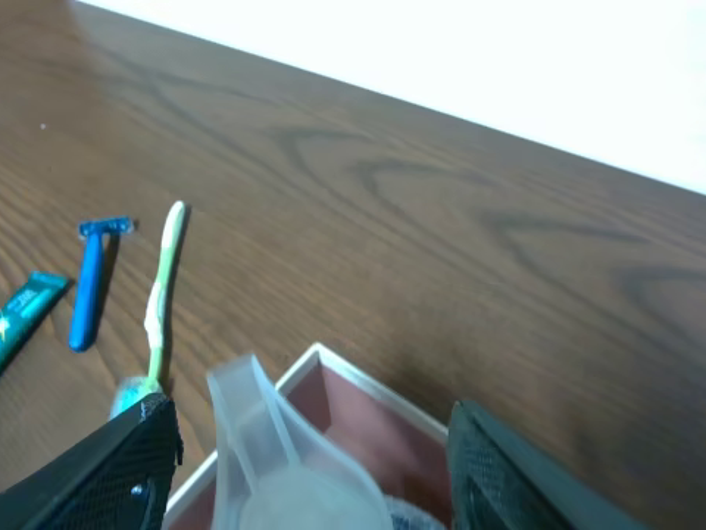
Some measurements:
Is the blue razor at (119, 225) less than 10 centimeters from the gripper's fingertips? Yes or no?
no
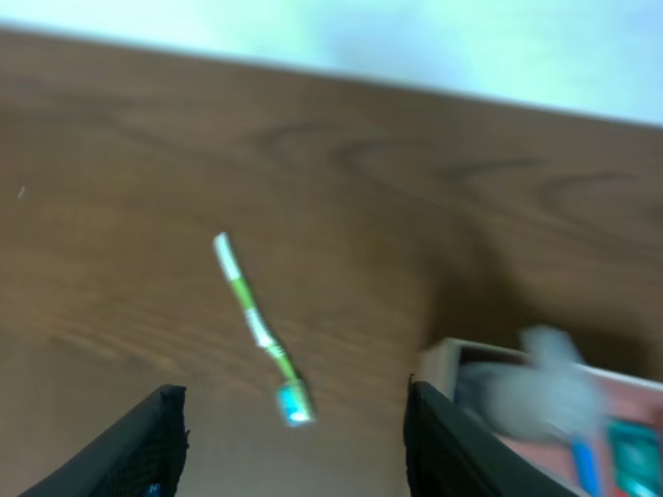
Is the toothbrush at (292, 395) less than 10 centimeters from the gripper's fingertips? Yes or no?
no
